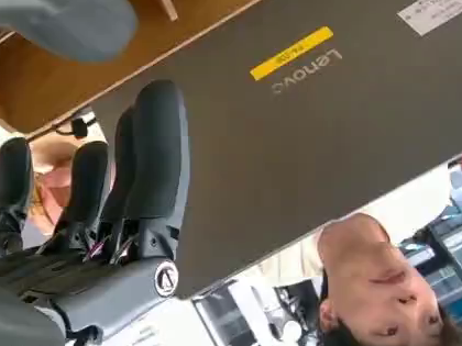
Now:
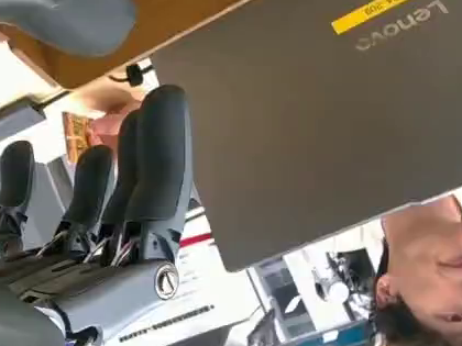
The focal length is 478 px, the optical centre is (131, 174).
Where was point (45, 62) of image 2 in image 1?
[3, 110]
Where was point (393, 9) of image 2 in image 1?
[299, 57]
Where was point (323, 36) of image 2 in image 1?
[244, 83]
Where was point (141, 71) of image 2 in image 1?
[85, 124]
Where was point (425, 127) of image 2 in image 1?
[336, 155]
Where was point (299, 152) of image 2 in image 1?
[233, 184]
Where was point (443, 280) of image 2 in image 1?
[374, 297]
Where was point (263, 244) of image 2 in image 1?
[209, 270]
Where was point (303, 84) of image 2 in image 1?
[231, 124]
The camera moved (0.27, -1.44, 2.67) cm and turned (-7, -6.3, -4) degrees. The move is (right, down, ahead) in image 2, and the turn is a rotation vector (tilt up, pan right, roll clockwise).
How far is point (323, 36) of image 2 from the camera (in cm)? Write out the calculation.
Match in image 1: (244, 83)
Lens distortion: small
Without the rotation = (244, 83) rotated by (7, 6.3, 4) degrees = (314, 27)
Parallax in x = 314 − 323 = -9 px, too small to triangulate
Depth ≈ 36.1 cm
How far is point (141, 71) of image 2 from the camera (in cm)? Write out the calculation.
Match in image 1: (85, 124)
Lens distortion: small
Without the rotation = (85, 124) rotated by (7, 6.3, 4) degrees = (143, 63)
Parallax in y = 63 − 71 = -8 px, too small to triangulate
Depth ≈ 53.0 cm
